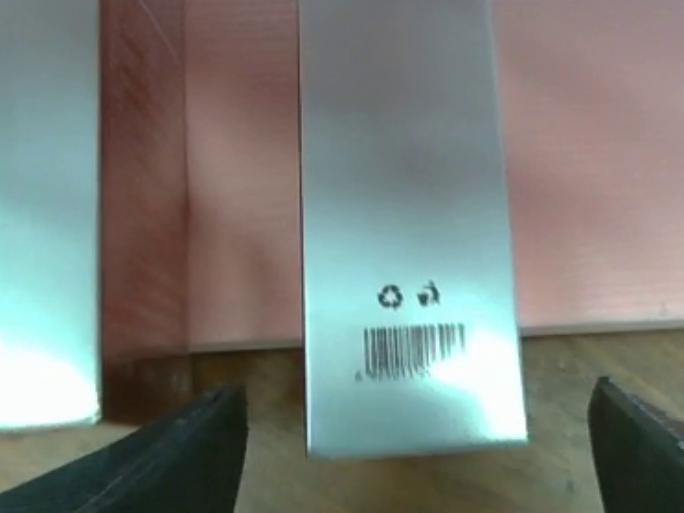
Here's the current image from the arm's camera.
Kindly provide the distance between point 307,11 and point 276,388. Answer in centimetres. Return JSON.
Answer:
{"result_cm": 11.1}
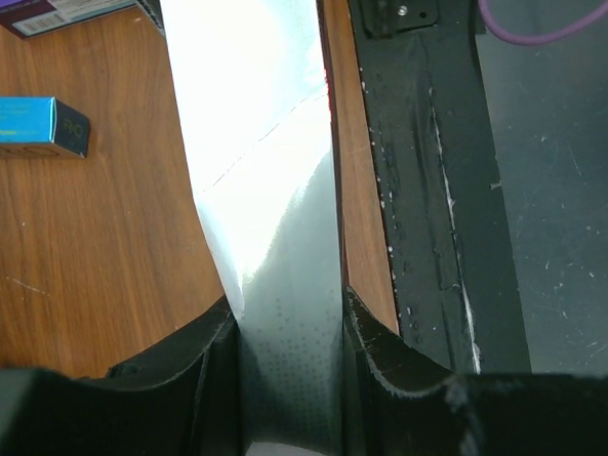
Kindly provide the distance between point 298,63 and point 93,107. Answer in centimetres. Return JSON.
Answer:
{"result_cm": 35.4}
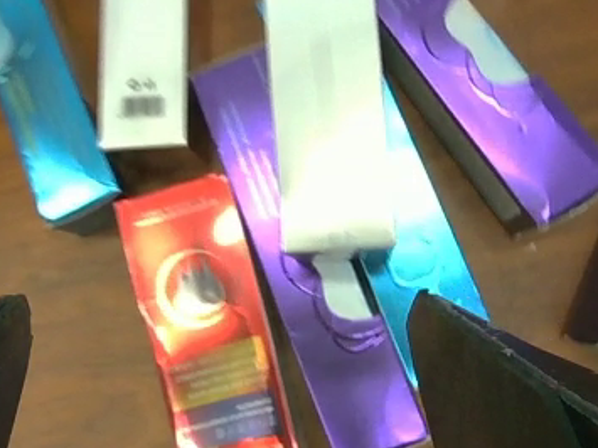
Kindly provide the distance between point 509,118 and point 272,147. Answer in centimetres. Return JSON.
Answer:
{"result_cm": 10.2}
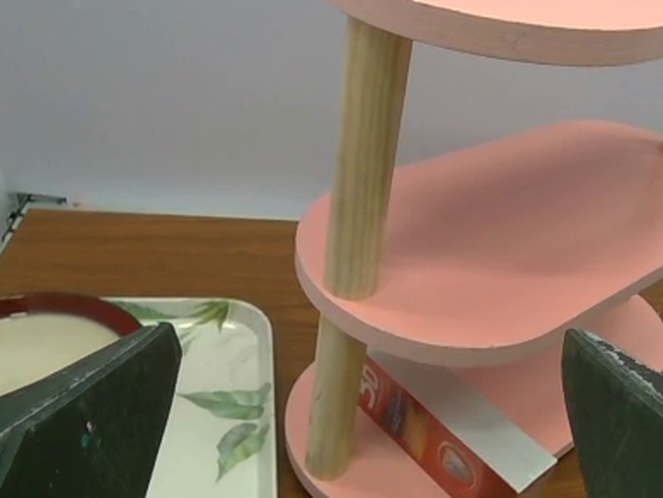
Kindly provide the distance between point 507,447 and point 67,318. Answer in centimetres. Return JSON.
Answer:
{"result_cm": 38.2}
